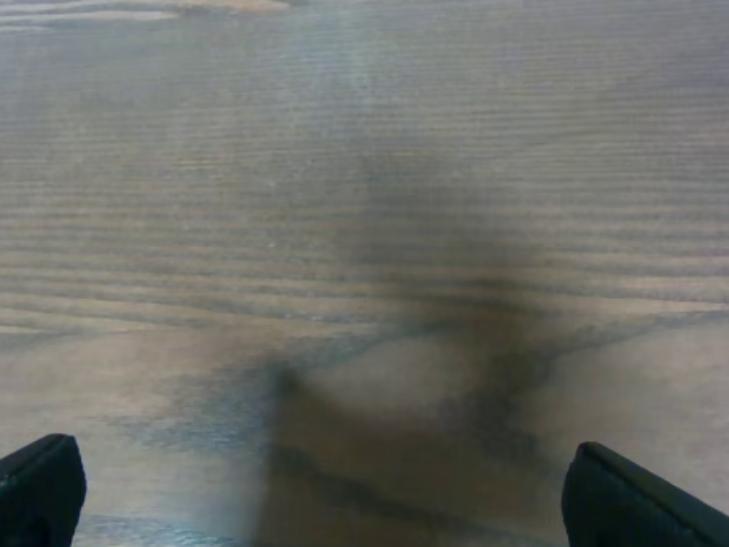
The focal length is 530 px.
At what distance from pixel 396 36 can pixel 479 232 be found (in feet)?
0.383

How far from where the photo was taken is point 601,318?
0.653ft

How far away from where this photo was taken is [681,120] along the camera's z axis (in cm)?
23.6

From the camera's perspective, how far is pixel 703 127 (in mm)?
234

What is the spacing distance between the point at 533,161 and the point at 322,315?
0.111 metres

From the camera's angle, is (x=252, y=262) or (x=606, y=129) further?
(x=606, y=129)

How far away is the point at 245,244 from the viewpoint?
0.714 feet

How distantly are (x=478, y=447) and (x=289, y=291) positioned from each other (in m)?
0.089

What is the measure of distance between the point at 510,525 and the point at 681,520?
113 millimetres

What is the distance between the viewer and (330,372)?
19.4 cm

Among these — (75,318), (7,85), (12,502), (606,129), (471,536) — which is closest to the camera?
(12,502)

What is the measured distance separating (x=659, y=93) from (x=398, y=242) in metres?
0.137

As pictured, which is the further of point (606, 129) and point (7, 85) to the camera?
point (7, 85)

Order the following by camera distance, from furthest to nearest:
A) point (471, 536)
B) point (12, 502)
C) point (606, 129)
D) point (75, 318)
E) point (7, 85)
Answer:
point (7, 85) → point (606, 129) → point (75, 318) → point (471, 536) → point (12, 502)

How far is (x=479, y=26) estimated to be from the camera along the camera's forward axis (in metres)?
0.265

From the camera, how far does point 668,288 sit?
203 mm

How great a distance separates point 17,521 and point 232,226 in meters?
0.160

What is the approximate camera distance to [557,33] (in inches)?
10.27

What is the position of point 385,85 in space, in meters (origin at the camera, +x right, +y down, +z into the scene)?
(0.009, -0.089, 0.251)

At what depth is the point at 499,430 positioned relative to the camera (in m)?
0.183

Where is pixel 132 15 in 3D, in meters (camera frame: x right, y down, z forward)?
(-0.129, -0.143, 0.281)

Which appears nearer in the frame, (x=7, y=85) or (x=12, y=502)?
(x=12, y=502)

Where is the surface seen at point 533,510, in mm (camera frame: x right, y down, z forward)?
(54, 76, 173)
